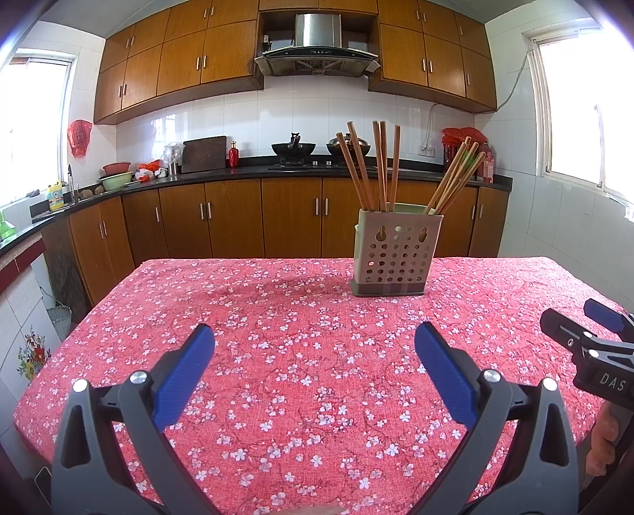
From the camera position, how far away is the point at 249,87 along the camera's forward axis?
1.548m

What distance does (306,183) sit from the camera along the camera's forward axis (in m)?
1.429

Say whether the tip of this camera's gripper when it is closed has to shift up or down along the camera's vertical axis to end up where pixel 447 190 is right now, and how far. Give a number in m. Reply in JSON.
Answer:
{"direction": "up", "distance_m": 0.137}

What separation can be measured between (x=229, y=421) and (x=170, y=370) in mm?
156

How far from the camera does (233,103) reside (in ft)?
5.483

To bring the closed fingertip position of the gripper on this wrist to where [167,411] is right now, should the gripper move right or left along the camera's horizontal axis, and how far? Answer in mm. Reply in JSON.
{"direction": "left", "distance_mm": 49}

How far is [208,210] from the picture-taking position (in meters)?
1.456

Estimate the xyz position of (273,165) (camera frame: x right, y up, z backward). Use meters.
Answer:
(-0.311, 0.686, -1.680)

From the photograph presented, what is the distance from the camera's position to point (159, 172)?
5.715 ft

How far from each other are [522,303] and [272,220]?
1390 mm

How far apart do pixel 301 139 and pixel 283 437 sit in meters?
2.002

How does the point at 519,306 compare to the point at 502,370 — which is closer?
the point at 502,370

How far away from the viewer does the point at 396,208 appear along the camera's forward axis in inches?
14.90

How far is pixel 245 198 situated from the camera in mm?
1447

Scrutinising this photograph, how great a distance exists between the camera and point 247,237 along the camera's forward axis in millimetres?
1546

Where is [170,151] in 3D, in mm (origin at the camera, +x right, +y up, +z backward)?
(-1251, 924, -1679)

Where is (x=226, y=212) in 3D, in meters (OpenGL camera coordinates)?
(-0.572, 0.295, -1.474)

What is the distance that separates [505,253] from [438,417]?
6.687 ft

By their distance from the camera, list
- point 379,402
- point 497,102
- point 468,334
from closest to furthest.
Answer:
point 379,402, point 468,334, point 497,102

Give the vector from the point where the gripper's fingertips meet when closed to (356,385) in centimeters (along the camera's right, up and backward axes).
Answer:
(4.3, -9.6, -9.4)

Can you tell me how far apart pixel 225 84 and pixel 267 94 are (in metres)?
0.395

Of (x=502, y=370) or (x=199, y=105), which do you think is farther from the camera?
(x=199, y=105)

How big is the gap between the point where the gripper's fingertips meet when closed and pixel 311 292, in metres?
0.266

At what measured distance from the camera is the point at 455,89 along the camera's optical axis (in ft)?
4.375

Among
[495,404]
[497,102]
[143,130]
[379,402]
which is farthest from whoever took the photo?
[143,130]

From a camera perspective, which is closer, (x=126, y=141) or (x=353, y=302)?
(x=353, y=302)

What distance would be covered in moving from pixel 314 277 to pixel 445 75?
1.970m
